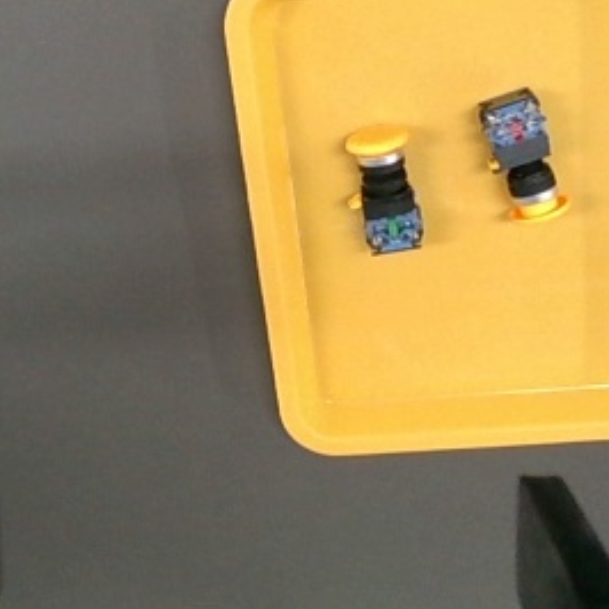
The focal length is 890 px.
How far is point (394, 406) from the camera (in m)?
0.630
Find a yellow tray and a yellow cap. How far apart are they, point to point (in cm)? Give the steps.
Yellow tray: at (509, 330), depth ≈ 60.7 cm
Yellow cap: at (376, 140), depth ≈ 54.3 cm
Gap in the image plane ≈ 15.9 cm
Depth gap = 60.7 - 54.3 = 6.4 cm
Total distance = sqrt(gap in the image plane^2 + depth gap^2) = sqrt(15.9^2 + 6.4^2) = 17.1 cm
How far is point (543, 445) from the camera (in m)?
0.636
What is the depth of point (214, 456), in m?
0.661
